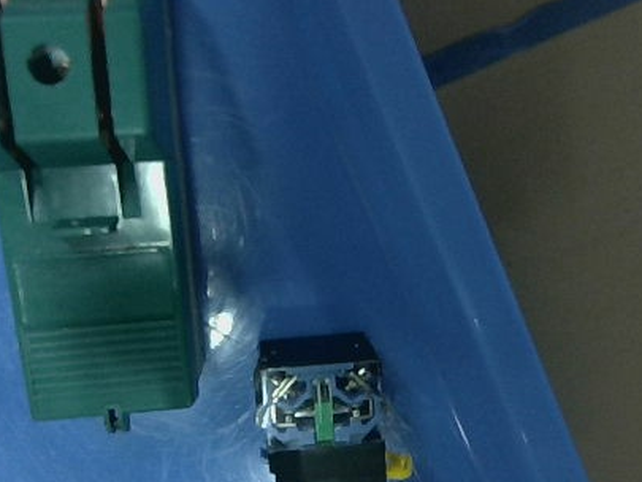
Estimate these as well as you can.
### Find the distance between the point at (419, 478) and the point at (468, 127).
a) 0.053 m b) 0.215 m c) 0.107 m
c) 0.107 m

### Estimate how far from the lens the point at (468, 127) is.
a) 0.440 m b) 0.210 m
b) 0.210 m

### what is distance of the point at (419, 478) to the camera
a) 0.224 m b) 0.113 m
a) 0.224 m

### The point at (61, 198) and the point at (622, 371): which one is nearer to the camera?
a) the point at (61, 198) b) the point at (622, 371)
a) the point at (61, 198)

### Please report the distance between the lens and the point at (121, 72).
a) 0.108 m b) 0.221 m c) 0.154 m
c) 0.154 m

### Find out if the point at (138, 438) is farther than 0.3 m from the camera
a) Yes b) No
b) No

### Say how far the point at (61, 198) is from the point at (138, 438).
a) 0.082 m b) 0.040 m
a) 0.082 m

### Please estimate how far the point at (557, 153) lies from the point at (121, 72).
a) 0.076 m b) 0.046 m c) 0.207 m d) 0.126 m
d) 0.126 m

